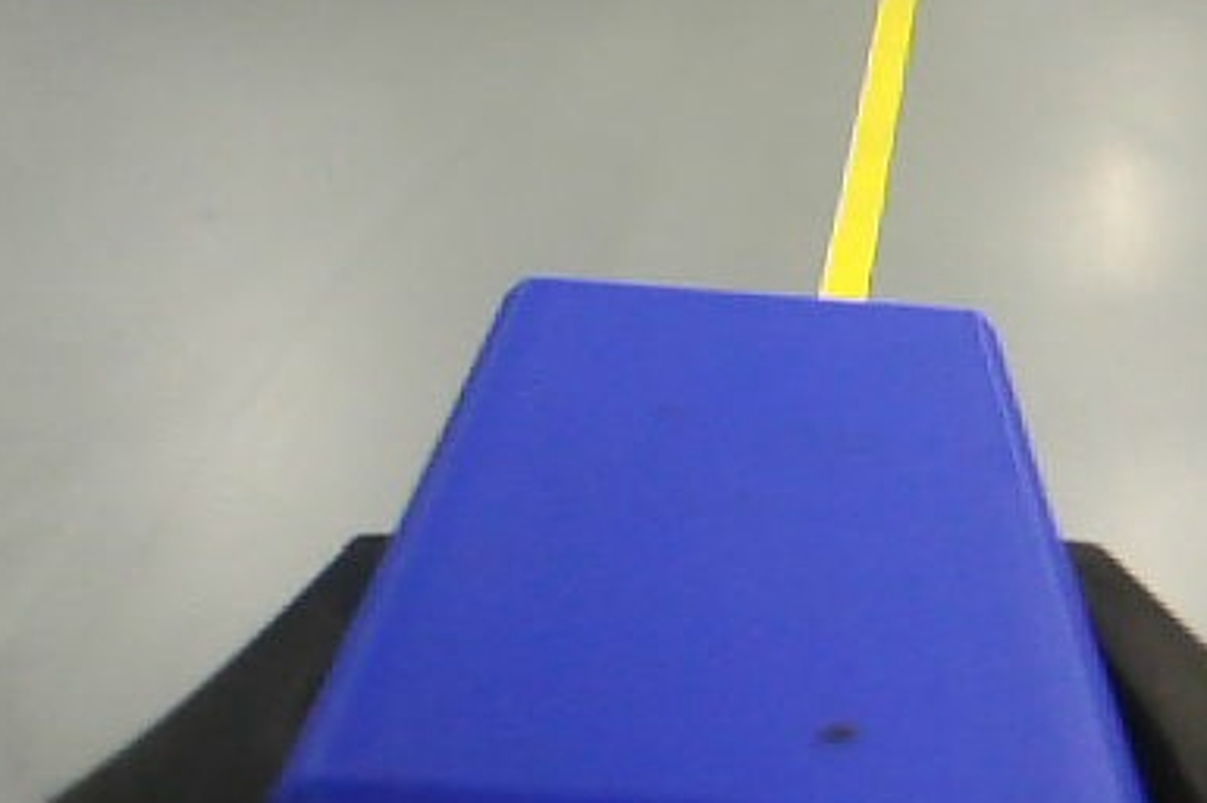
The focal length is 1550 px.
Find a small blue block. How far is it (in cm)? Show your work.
Position in the image: (710, 757)
Endpoints: (333, 675), (1105, 675)
Size in pixels = 1105 - 333 = 772 px
Actual size ≈ 4.5 cm
Depth = focal length * actual size / size in pixels = 1550 * 4.5 / 772 = 9.0 cm
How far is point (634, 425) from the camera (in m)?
0.126
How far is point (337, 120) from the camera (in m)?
2.052
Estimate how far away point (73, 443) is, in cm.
153.9
